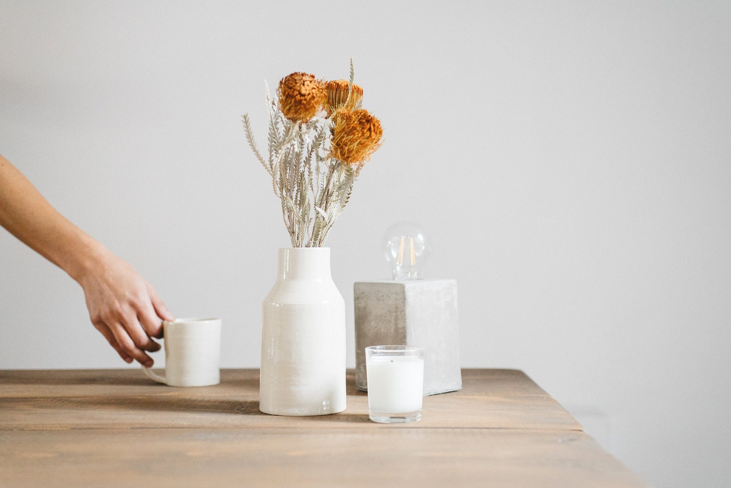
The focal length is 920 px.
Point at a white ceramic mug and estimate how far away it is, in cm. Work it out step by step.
Location: (191, 353)
Opposite edges: (177, 385), (205, 318)
Size in pixels = √((205 - 177)² + (385 - 318)²) = 73 px
Physical size ≈ 9.9 cm
Distance = focal length · physical size / size in pixels = 920 · 9.9 / 73 = 124.8 cm
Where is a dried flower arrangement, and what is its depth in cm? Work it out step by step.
Location: (316, 150)
Opposite edges: (305, 246), (323, 80)
Size in pixels = √((323 - 305)² + (246 - 80)²) = 167 px
Physical size ≈ 19.6 cm
Distance = focal length · physical size / size in pixels = 920 · 19.6 / 167 = 108.0 cm
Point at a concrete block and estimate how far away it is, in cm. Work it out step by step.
Location: (410, 326)
Opposite edges: (354, 284), (461, 374)
Size in pixels = √((461 - 354)² + (374 - 284)²) = 140 px
Physical size ≈ 18.2 cm
Distance = focal length · physical size / size in pixels = 920 · 18.2 / 140 = 119.6 cm
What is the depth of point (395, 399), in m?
1.036
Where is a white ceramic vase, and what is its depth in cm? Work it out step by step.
Location: (303, 338)
Opposite edges: (301, 414), (305, 247)
Size in pixels = √((305 - 301)² + (414 - 247)²) = 167 px
Physical size ≈ 19.4 cm
Distance = focal length · physical size / size in pixels = 920 · 19.4 / 167 = 106.9 cm
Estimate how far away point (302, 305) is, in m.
1.071
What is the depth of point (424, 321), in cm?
119.9
